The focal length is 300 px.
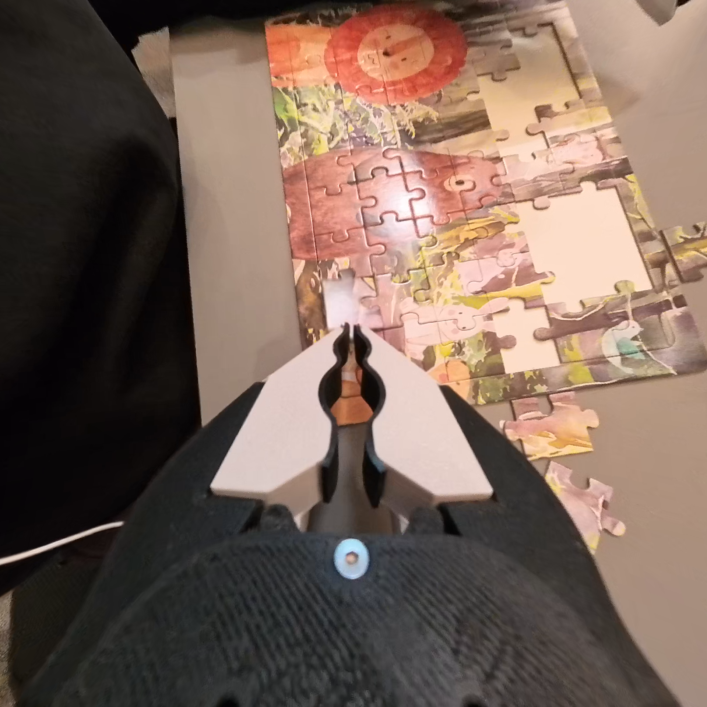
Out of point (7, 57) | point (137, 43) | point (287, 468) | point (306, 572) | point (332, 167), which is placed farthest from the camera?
point (137, 43)

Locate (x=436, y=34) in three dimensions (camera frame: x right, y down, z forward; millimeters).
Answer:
(60, -230, 214)

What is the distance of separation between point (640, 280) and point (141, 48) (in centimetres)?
40.7

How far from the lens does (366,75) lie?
21.0 cm

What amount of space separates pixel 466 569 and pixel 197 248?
0.211 m

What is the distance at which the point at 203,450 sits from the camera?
7.3 cm

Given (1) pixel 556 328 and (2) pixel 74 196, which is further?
(1) pixel 556 328

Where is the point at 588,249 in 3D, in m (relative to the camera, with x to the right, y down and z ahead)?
(0.140, -0.062, 0.176)

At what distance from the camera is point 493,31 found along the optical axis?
212 mm

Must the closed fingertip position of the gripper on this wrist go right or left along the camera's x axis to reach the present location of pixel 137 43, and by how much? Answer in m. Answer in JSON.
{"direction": "left", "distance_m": 0.177}

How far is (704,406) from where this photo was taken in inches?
6.11

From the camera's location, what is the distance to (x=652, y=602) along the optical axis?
139mm

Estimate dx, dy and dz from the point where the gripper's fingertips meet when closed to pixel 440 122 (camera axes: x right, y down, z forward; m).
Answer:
(0.058, -0.141, 0.047)

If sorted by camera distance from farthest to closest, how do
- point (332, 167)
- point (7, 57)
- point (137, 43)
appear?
1. point (137, 43)
2. point (332, 167)
3. point (7, 57)

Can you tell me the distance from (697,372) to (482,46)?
250 millimetres

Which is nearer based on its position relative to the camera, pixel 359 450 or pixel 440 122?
pixel 359 450

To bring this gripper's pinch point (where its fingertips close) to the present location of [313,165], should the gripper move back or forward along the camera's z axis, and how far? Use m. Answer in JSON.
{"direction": "forward", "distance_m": 0.045}

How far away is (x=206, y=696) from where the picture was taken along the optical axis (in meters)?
0.037

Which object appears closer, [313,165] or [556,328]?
[556,328]

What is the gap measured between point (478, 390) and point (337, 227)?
13.0cm

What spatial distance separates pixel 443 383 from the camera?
0.165 metres

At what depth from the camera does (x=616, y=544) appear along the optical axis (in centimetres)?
14.4

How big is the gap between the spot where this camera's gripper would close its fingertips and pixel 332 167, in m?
0.118

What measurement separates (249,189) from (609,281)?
22.9 centimetres

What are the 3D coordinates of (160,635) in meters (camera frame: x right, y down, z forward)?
(-0.027, 0.040, 0.042)

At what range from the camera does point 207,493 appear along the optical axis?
6.4cm

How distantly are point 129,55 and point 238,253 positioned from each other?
0.726 ft
